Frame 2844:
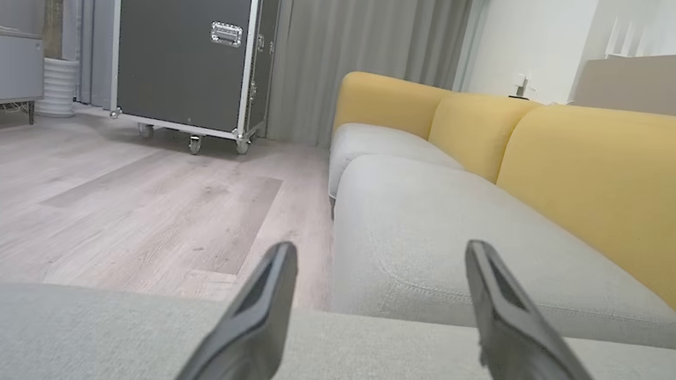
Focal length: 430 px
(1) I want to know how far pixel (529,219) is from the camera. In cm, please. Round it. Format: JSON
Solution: {"value_cm": 100}
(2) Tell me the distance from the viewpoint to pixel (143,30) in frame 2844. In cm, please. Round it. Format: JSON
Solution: {"value_cm": 243}
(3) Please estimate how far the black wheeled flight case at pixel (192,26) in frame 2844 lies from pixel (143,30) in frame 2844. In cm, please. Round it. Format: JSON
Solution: {"value_cm": 26}
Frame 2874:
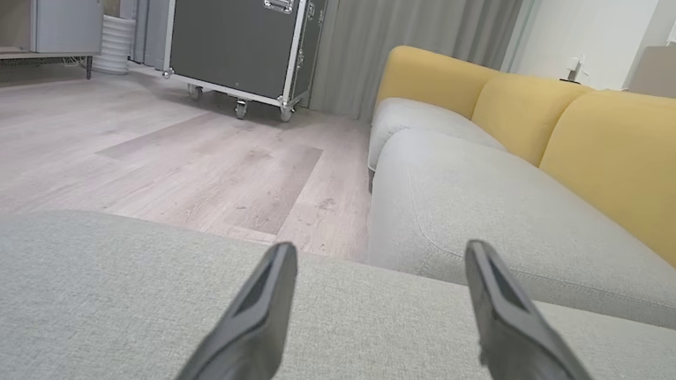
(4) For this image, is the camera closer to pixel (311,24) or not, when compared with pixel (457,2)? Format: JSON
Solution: {"value": true}
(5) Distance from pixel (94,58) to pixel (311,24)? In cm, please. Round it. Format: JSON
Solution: {"value_cm": 139}
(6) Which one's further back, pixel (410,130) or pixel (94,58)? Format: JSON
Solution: {"value": "pixel (94,58)"}
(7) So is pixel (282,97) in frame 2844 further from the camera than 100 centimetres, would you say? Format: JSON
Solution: {"value": true}
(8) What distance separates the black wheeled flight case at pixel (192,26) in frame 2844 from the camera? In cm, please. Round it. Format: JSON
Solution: {"value_cm": 244}
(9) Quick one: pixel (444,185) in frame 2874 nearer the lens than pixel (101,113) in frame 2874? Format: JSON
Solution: {"value": true}
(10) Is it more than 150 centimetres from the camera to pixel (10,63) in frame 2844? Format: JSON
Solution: {"value": true}
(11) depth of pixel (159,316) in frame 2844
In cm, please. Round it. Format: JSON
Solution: {"value_cm": 38}
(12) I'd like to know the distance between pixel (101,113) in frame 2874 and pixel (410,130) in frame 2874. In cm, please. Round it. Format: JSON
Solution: {"value_cm": 147}
